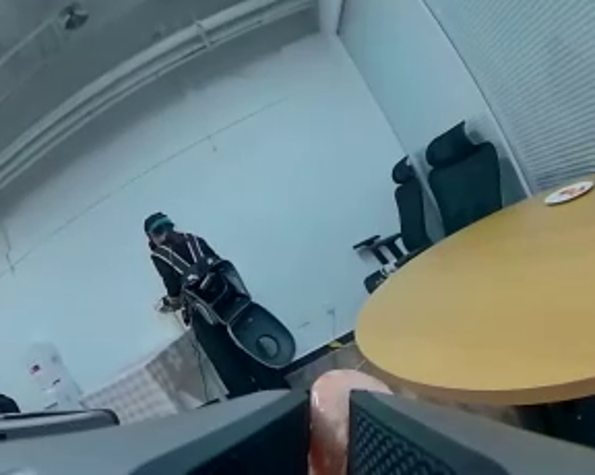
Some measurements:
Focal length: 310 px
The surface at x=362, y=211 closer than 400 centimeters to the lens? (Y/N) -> Y.
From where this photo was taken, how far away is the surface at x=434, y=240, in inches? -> 88.8 inches.
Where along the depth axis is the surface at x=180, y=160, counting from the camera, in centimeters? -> 260.1 centimeters.
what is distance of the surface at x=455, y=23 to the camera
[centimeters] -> 111.3 centimeters.
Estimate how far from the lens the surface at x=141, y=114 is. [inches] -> 102.7 inches.
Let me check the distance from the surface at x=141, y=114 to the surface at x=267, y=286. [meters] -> 1.911 meters.
